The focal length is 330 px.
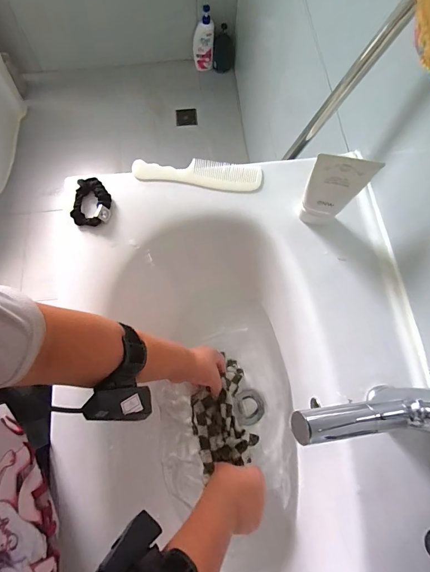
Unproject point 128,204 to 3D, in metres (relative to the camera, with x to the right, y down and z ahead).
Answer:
(-0.145, -0.137, 0.534)

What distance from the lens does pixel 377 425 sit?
0.341 m

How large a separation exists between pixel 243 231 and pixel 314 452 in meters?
0.366

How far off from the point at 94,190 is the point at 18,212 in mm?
1266

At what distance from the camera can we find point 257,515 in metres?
0.462

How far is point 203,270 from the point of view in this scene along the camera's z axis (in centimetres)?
56.8

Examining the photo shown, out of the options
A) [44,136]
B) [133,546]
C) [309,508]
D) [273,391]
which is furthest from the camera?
[44,136]

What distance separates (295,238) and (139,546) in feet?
1.448

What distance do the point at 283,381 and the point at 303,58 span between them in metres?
1.546

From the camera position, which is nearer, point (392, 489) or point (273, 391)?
point (392, 489)

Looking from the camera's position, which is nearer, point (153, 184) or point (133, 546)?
point (133, 546)

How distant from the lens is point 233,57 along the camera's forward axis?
1.605m

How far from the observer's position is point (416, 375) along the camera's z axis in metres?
0.451

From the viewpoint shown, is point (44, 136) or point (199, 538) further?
point (44, 136)

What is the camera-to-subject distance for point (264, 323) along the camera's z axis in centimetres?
61.5

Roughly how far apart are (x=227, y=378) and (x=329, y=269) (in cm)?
24.1

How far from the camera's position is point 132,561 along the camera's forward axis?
0.336m

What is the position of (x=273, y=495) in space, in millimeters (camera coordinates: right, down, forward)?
(89, 323, 542)

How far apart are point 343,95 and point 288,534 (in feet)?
2.095

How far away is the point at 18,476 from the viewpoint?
273 millimetres

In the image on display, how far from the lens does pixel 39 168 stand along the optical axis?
166.0 cm

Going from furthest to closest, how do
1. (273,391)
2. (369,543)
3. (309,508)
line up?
(273,391)
(309,508)
(369,543)

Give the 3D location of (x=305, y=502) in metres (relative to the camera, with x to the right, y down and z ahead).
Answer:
(0.132, 0.320, 0.524)
